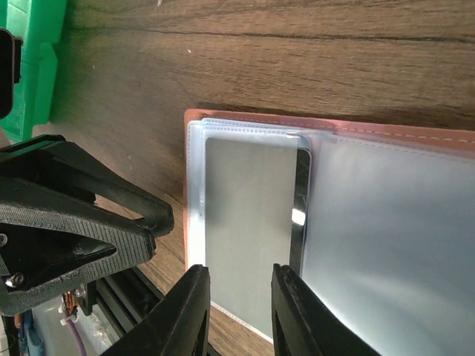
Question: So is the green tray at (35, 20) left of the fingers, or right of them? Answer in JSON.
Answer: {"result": "left"}

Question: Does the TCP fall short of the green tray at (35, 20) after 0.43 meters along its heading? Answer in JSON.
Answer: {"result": false}

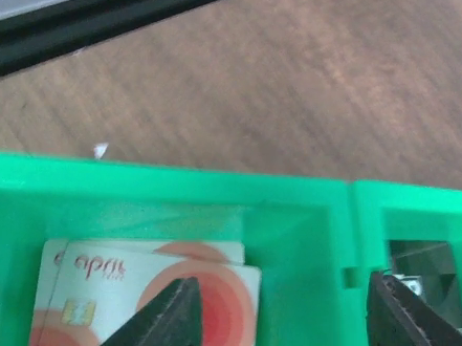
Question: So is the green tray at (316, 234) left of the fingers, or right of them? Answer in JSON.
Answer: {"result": "right"}

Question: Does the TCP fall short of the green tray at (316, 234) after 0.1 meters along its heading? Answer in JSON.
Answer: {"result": false}

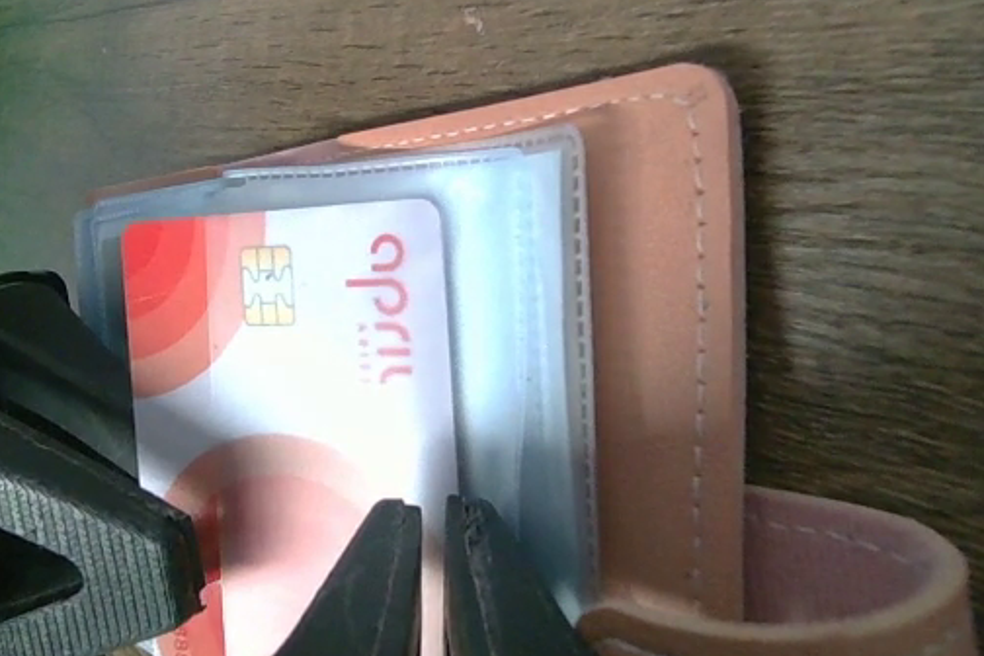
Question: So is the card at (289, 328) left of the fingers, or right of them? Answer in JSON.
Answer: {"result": "left"}

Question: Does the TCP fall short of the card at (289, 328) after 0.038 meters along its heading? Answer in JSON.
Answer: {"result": false}

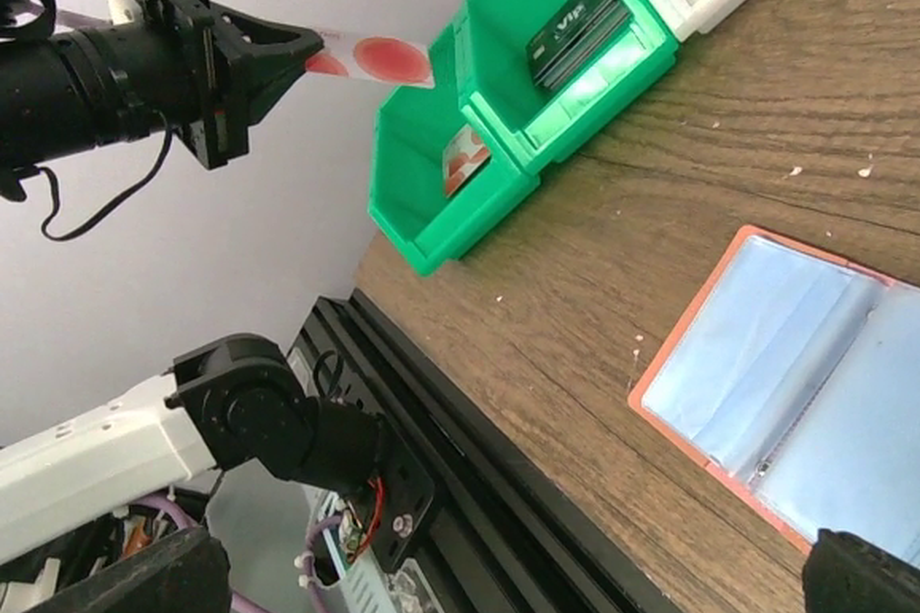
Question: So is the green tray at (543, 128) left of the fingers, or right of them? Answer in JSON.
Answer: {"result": "right"}

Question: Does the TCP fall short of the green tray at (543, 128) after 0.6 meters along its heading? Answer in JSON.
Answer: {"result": false}

